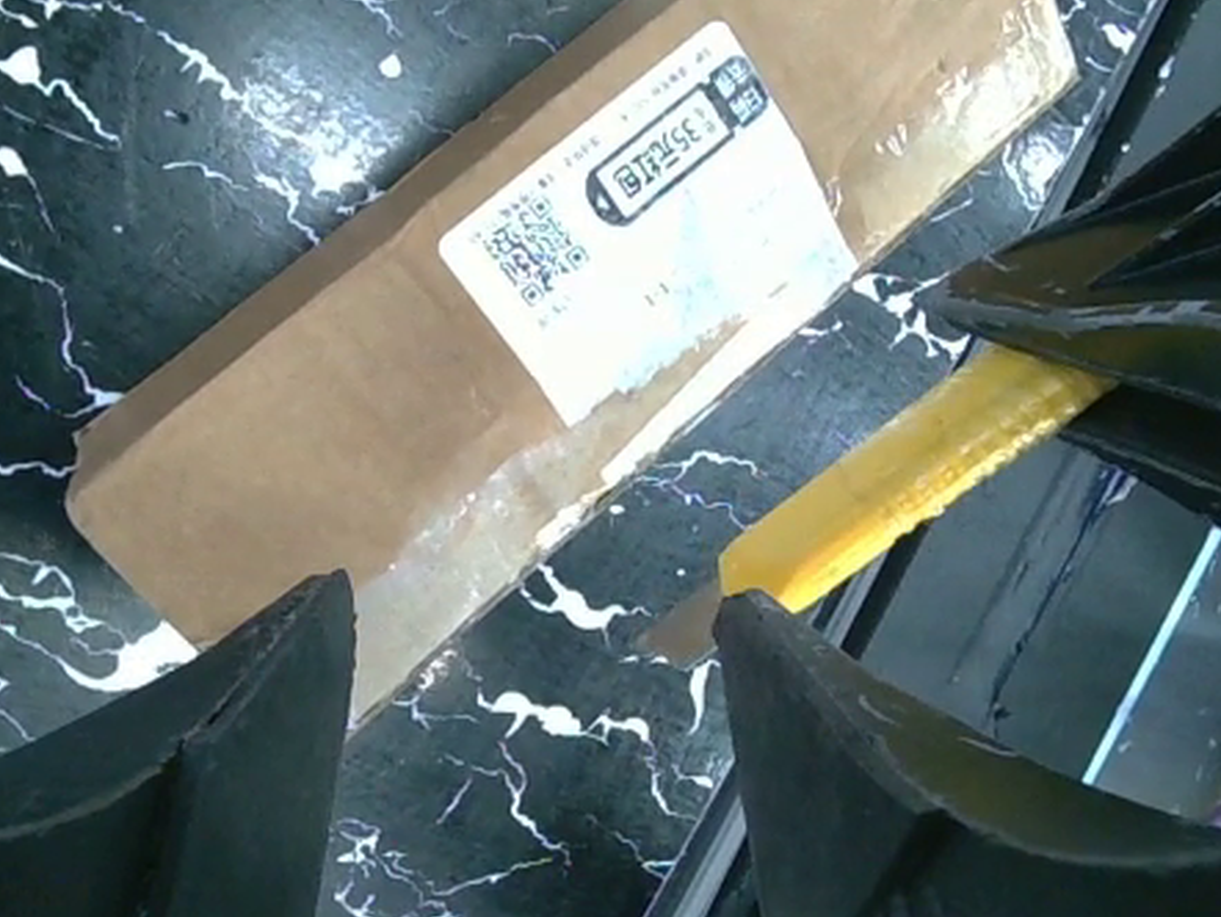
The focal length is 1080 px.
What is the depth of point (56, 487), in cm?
25.6
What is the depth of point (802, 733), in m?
0.106
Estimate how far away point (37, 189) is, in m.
0.242
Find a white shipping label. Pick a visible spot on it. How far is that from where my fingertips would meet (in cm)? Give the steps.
Where the fingertips would meet: at (542, 614), depth ~ 14.9 cm
White shipping label: at (678, 214), depth ~ 21.9 cm
Forward = object depth - fingertip depth = 21.9 - 14.9 = 7.0 cm
Right of the fingertips ~ 2.7 cm
Down from the fingertips ~ -7.2 cm
Distance = sqrt(forward**2 + right**2 + down**2) = sqrt(7.0**2 + 2.7**2 + (-7.2)**2) = 10.4 cm
